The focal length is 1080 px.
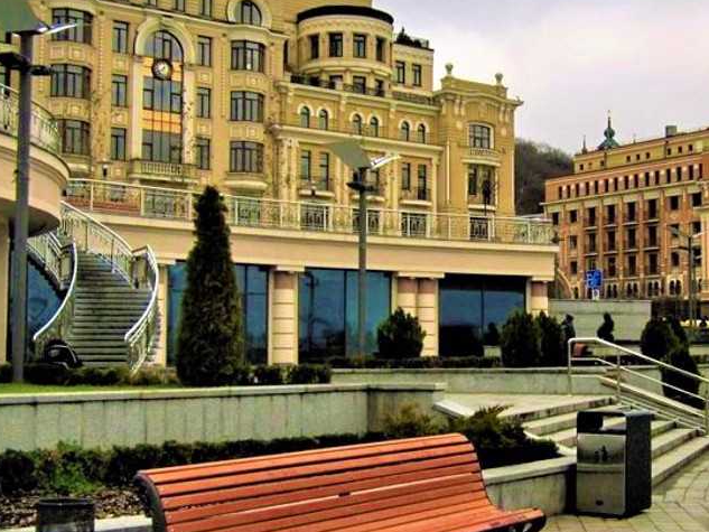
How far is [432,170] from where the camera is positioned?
70.4m

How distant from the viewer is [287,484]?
265 inches

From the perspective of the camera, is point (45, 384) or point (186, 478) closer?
point (186, 478)

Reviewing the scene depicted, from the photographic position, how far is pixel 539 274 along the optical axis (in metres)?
35.6

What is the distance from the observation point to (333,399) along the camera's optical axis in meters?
12.8

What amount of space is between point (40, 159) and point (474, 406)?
25.9 feet

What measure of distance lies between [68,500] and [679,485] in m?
7.78

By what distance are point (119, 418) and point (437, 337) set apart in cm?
2410

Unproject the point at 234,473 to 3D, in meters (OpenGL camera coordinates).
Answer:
(-0.70, -1.23, -6.51)

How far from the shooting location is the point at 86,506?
6.56 metres

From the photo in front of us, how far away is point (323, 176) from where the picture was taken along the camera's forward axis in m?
65.5

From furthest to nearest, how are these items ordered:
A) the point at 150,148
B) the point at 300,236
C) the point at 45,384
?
the point at 150,148, the point at 300,236, the point at 45,384

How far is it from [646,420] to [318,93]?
2274 inches

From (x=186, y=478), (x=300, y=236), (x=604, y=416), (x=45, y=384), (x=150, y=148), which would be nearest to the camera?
(x=186, y=478)

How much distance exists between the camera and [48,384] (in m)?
14.1

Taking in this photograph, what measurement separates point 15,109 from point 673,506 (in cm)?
1217

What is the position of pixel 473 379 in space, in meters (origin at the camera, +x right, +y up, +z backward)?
(2.28, -2.17, -20.54)

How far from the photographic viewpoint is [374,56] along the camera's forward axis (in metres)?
69.4

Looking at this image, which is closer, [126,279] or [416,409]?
[416,409]

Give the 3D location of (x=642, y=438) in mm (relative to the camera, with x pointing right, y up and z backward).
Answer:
(2771, -1667, -10127)

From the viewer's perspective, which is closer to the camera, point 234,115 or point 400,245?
point 400,245

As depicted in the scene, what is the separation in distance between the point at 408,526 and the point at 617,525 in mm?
3095

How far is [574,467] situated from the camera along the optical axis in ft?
33.4
